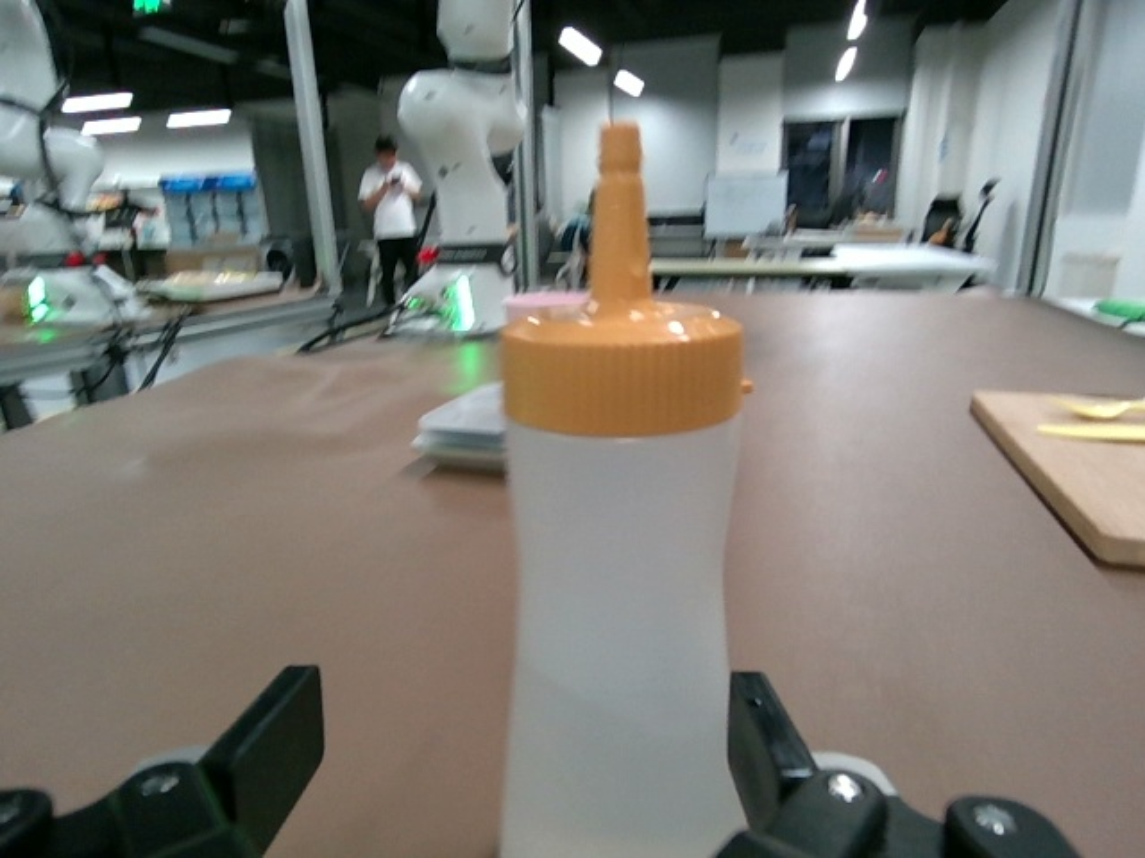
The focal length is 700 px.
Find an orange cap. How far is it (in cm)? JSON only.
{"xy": [627, 365], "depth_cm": 12.4}
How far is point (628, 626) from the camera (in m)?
0.141
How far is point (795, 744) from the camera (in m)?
0.118
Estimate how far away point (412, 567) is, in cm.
37.9
